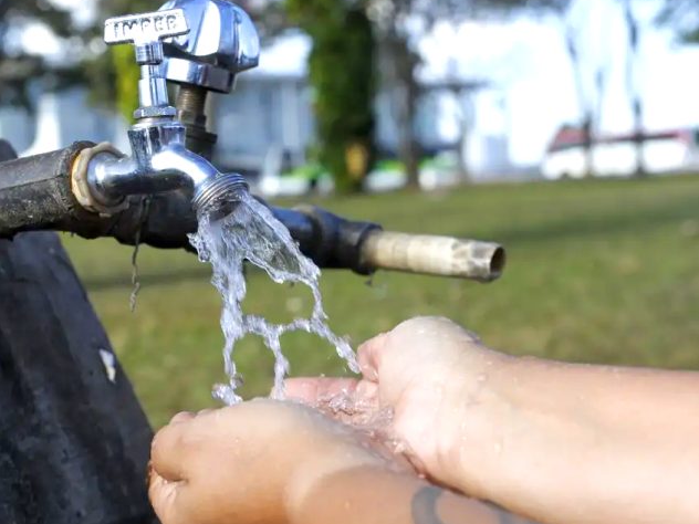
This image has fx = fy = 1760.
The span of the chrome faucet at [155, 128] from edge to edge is 0.05 m.
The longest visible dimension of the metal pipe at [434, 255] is 0.10 m.
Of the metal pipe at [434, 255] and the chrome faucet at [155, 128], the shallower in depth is the chrome faucet.
